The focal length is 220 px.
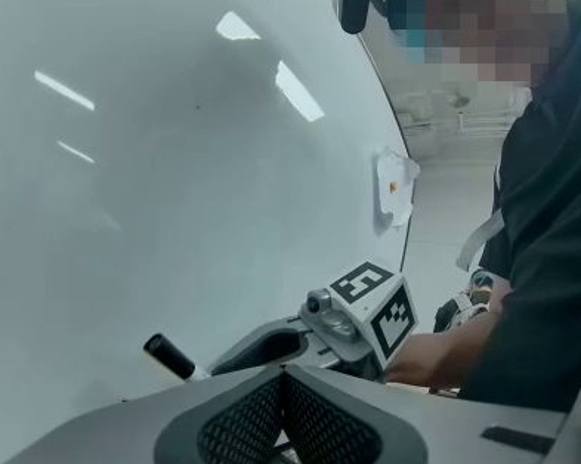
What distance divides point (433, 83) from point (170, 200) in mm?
2318

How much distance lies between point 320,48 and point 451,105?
2130 mm

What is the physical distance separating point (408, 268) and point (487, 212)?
0.976 m

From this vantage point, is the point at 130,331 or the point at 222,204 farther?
the point at 222,204

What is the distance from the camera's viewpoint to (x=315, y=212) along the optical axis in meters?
0.331

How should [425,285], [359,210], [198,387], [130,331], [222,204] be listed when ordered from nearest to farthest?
[198,387]
[130,331]
[222,204]
[359,210]
[425,285]

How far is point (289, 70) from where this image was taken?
0.283 metres

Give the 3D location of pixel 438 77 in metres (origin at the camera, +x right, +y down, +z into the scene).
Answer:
(1.242, -1.325, 1.520)

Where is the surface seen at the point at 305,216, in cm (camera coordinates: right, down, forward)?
(2.1, -2.2, 31.3)

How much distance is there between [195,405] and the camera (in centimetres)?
5.9

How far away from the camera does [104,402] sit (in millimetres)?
122

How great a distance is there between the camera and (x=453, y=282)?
1.685 meters

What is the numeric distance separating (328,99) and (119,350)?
0.440 metres

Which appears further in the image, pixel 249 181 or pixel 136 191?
pixel 249 181

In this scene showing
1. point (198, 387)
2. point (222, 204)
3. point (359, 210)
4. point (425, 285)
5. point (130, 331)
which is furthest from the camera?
point (425, 285)

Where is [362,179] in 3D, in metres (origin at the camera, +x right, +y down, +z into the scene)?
(0.150, -0.110, 0.452)

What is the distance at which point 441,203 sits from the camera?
210.7 cm

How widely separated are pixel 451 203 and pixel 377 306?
2.484m

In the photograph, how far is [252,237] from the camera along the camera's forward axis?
24.6 cm

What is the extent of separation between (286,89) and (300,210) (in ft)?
0.549

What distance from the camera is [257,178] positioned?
0.249 m

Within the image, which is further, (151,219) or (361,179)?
(361,179)

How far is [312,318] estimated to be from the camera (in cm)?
21.8
